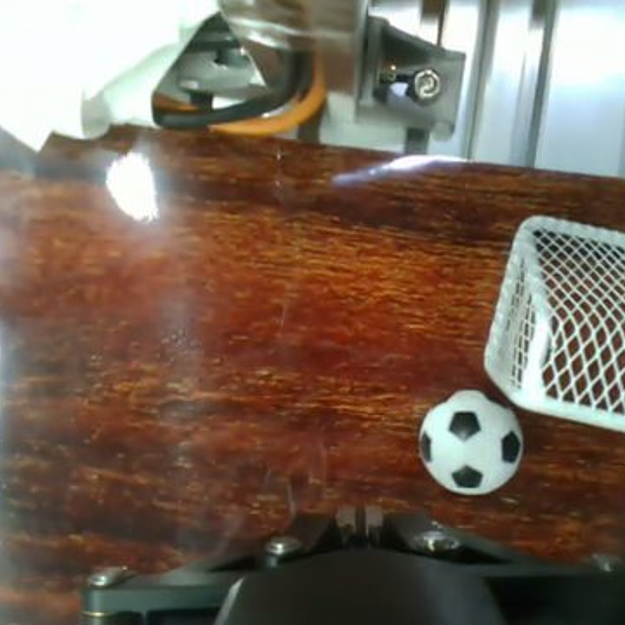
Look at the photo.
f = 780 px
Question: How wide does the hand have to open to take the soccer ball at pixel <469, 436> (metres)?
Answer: Best guess: 0.034 metres.

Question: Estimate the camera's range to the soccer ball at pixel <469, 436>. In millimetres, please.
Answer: Roughly 257 millimetres from the viewpoint.

